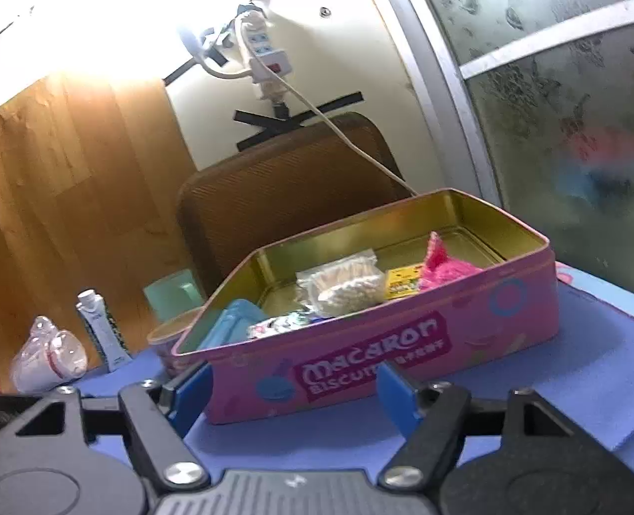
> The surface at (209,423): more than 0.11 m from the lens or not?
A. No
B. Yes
B
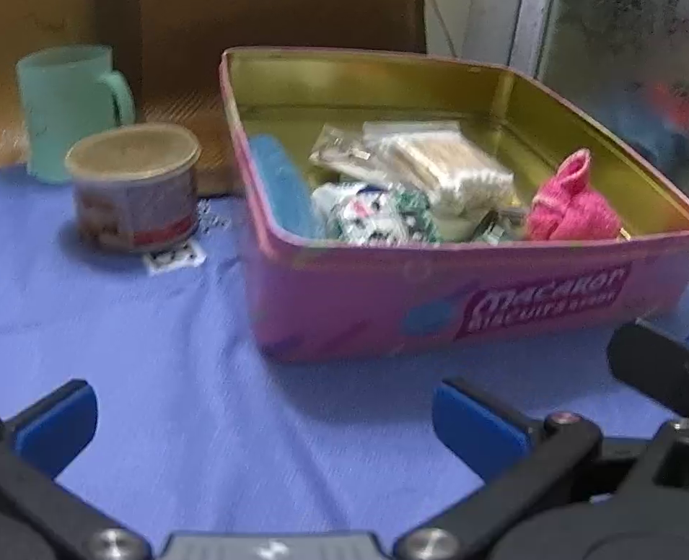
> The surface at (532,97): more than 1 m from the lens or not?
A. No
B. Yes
A
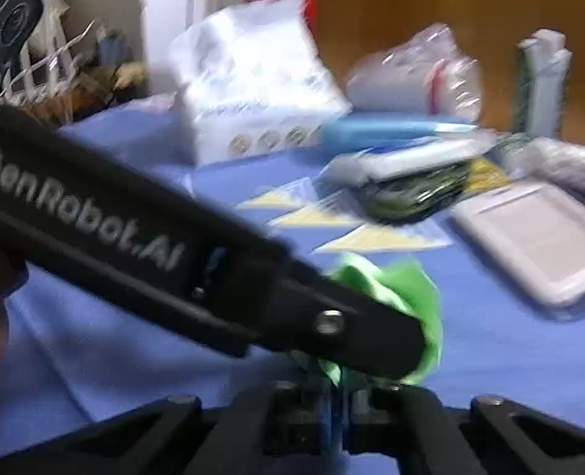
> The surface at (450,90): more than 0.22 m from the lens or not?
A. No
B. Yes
B
